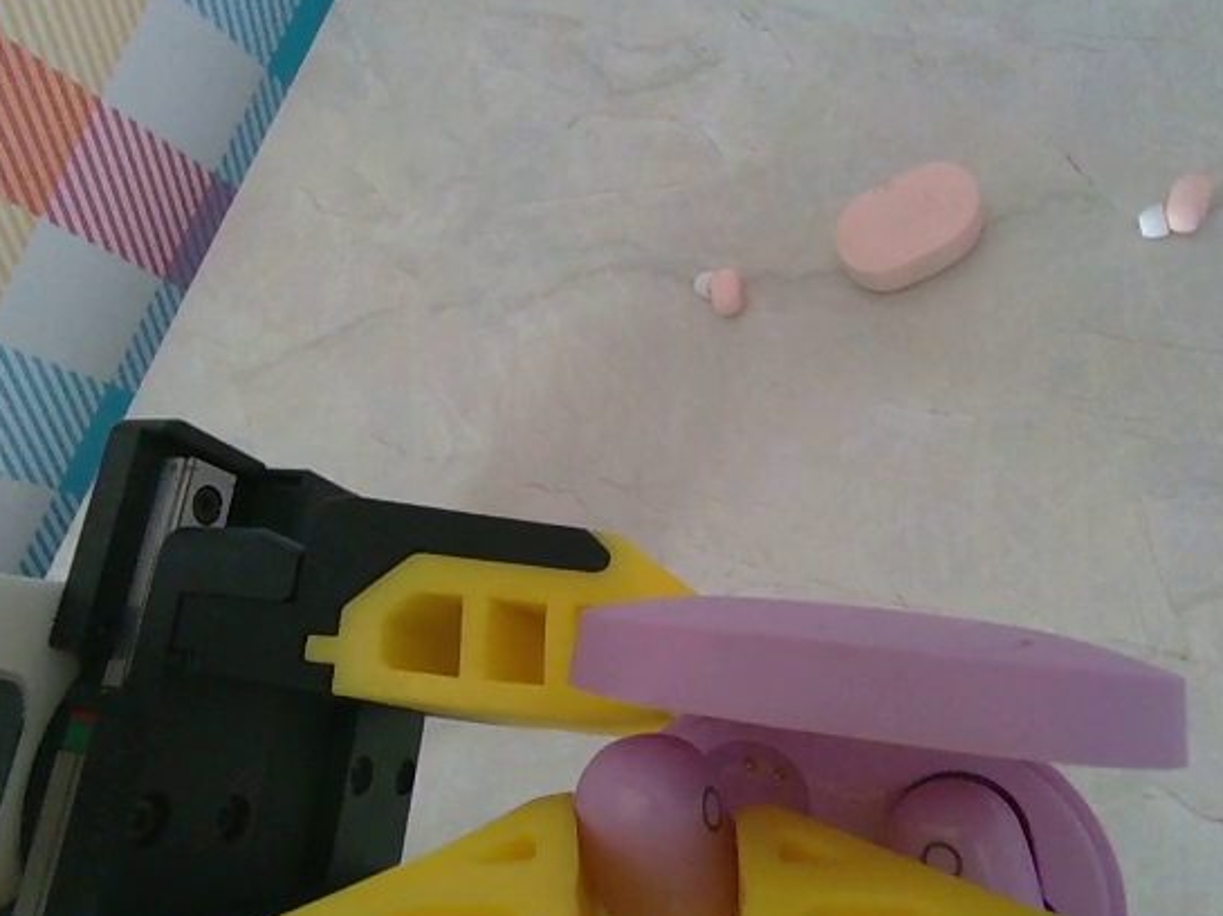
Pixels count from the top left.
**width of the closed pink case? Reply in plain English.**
Something like 58 mm.

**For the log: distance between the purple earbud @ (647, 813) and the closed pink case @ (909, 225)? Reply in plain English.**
My estimate is 330 mm.

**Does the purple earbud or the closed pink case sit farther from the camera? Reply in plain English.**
It's the closed pink case.

